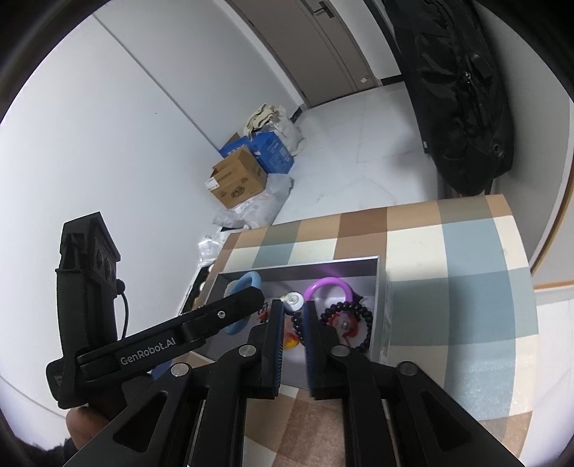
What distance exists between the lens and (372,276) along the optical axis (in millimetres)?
169

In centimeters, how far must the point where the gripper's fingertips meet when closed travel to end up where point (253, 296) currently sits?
3.8

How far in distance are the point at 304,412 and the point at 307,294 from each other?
110 millimetres

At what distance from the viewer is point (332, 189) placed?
1038 millimetres

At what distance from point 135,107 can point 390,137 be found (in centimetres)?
141.0

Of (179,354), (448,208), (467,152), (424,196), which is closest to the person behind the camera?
(179,354)

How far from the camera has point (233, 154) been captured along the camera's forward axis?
1.110m

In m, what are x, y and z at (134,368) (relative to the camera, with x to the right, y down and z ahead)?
(-0.077, 0.057, 0.075)

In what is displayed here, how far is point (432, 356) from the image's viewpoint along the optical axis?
0.134 meters

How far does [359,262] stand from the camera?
0.158 meters

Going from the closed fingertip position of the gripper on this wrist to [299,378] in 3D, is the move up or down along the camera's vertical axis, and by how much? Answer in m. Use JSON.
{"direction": "down", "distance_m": 0.083}

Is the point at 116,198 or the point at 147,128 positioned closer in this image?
the point at 116,198

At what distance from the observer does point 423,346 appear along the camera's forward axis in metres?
0.144

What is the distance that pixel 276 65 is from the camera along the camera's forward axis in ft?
5.647

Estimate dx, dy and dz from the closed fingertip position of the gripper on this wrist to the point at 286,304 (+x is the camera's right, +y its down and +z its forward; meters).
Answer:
(-0.005, -0.004, 0.002)

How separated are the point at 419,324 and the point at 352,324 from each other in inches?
2.35

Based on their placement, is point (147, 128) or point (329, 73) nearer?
point (147, 128)

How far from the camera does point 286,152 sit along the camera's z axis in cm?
134.0

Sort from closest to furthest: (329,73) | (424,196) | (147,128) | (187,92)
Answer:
(424,196), (147,128), (187,92), (329,73)

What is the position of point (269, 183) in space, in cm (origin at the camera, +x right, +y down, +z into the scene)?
(-13.0, -36.3, 116.2)

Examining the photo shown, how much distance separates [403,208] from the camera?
0.234 m

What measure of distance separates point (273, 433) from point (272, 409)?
1.04 inches

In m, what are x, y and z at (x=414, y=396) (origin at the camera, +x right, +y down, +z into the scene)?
(0.038, 0.045, 0.049)

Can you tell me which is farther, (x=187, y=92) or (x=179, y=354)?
(x=187, y=92)

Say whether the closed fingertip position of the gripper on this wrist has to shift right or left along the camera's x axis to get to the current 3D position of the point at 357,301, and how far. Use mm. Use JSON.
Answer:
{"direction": "right", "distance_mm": 55}

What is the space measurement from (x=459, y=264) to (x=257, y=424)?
24.9 centimetres

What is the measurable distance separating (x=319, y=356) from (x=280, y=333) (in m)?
0.022
